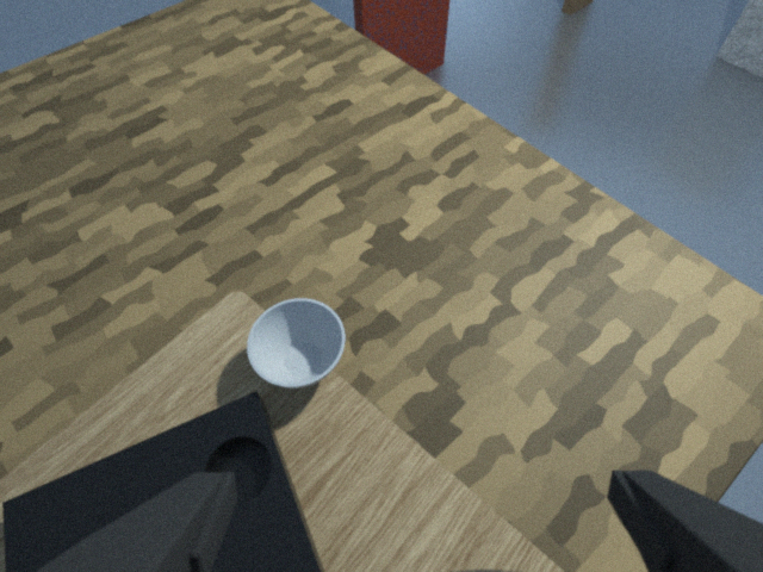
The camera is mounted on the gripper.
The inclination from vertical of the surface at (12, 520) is 90°.
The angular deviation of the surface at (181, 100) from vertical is 90°.
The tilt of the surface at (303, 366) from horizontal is 0°.
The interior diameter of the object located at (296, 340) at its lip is 0.083 m.
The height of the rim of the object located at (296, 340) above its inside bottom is 0.041 m.
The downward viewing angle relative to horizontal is 57°.
